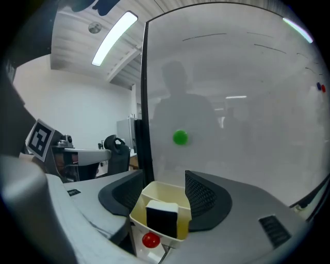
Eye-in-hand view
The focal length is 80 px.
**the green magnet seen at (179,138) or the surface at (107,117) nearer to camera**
The green magnet seen at (179,138)

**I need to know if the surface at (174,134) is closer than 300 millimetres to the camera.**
Yes

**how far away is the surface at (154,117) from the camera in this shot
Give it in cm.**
18.3 centimetres

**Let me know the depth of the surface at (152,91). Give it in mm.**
185 millimetres

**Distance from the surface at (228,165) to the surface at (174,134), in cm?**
12.4 centimetres

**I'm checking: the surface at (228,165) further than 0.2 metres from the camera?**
No

